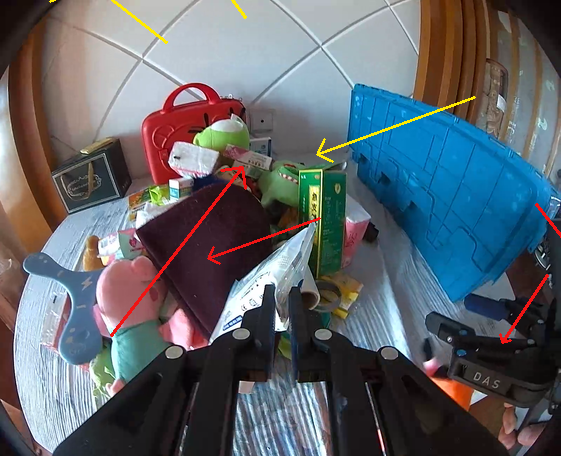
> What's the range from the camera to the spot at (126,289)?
approx. 183 mm
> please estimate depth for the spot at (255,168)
approx. 427 mm
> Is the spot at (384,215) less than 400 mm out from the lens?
no
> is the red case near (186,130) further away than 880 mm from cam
no
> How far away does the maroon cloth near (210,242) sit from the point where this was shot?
approx. 226 mm
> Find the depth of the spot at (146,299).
approx. 199 mm
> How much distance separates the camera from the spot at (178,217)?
approx. 224 mm
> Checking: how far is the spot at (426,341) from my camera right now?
approx. 271 mm
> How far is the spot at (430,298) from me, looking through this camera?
approx. 334 mm
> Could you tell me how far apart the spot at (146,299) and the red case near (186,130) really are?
approx. 444 mm
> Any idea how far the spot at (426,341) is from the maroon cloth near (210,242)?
approx. 372 mm
